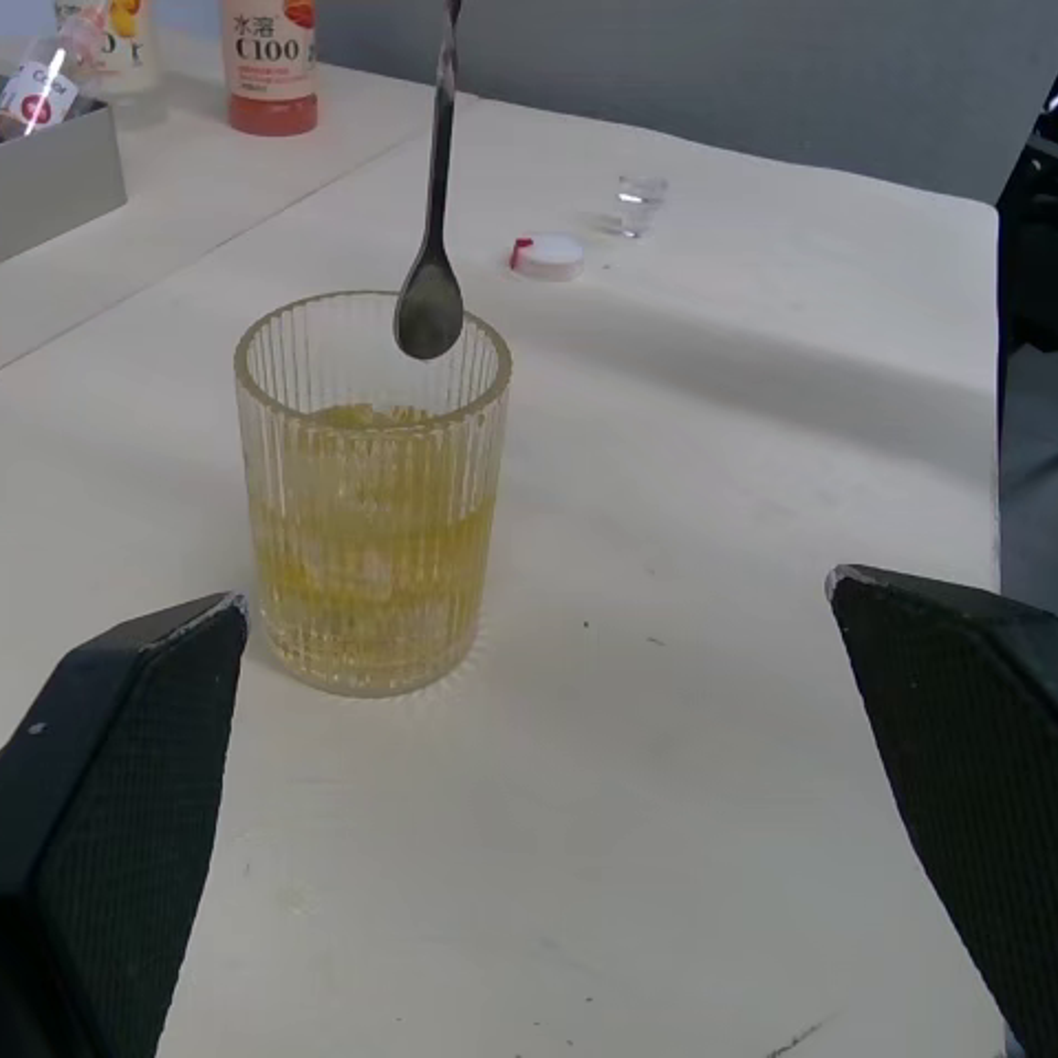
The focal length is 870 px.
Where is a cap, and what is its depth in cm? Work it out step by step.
Pixel: (552, 254)
Edge pixels: (512, 257), (583, 257)
Size in pixels = 583 - 512 = 71 px
Physical size ≈ 3.8 cm
Depth = focal length × physical size / size in pixels = 870 × 3.8 / 71 = 46.6 cm
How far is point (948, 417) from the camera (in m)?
0.387
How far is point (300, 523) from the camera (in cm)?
22.0
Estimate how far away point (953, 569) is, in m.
0.312
